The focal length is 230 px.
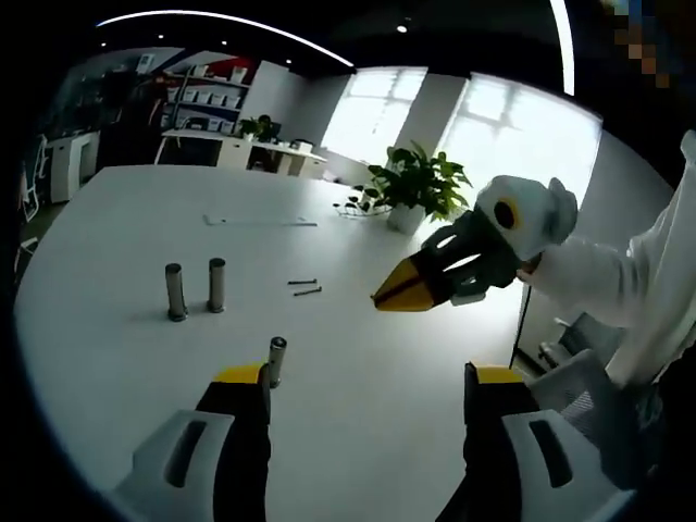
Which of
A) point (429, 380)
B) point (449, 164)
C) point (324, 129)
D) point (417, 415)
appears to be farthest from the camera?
point (324, 129)

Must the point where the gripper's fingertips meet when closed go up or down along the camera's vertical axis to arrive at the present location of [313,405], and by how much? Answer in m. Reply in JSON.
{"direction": "down", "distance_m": 0.078}

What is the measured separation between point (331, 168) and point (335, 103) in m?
1.41

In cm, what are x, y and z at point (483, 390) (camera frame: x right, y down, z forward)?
(4.9, 5.1, 7.4)

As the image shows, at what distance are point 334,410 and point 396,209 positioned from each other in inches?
31.02

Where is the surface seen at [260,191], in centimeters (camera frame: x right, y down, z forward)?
(-33.8, -24.4, 68.3)

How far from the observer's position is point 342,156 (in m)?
3.54

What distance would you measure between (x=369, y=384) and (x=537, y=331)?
7.825ft

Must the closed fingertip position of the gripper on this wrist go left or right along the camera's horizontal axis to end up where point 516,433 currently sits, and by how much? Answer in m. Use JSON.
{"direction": "right", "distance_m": 0.044}

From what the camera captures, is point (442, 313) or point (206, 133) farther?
point (206, 133)

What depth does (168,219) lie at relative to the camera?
0.34 m

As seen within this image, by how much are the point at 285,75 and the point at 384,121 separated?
308.9 cm

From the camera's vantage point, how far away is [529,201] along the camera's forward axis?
135mm

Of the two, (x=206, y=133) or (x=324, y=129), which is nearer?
(x=206, y=133)

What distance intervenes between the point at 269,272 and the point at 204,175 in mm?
615

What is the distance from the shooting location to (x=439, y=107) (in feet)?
7.39

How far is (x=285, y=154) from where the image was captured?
3113 millimetres

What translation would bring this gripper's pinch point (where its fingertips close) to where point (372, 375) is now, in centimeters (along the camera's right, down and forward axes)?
(0.8, 7.3, 13.8)

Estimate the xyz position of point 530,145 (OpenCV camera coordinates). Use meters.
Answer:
(1.773, -1.273, 1.705)

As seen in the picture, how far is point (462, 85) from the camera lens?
1992 millimetres

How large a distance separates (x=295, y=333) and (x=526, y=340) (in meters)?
2.46

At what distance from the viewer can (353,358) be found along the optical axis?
268 millimetres

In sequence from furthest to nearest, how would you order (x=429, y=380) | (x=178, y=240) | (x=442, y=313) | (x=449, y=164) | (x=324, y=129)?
(x=324, y=129)
(x=449, y=164)
(x=442, y=313)
(x=178, y=240)
(x=429, y=380)

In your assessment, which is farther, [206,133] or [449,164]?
[206,133]

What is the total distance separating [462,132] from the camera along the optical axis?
2200 millimetres

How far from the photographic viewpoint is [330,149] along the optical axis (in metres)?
3.75

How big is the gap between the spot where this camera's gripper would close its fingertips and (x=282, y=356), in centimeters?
9.4
